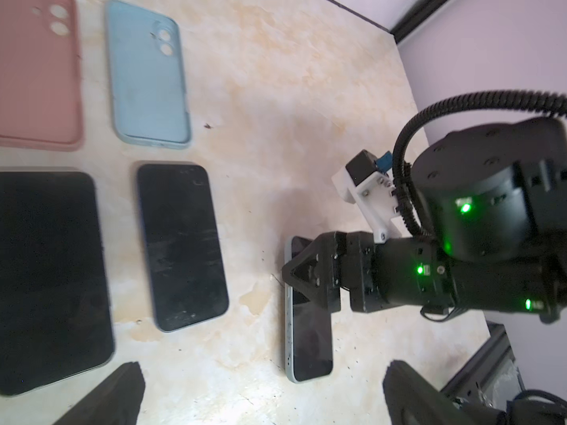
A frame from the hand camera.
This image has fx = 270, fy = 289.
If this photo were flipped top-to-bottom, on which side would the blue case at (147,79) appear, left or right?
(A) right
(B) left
(B) left
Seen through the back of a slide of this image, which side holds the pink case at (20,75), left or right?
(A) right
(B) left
(A) right
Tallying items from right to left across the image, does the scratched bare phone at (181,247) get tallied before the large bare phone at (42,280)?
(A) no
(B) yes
(B) yes
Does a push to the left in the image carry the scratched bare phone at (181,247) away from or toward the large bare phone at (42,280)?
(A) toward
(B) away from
(A) toward
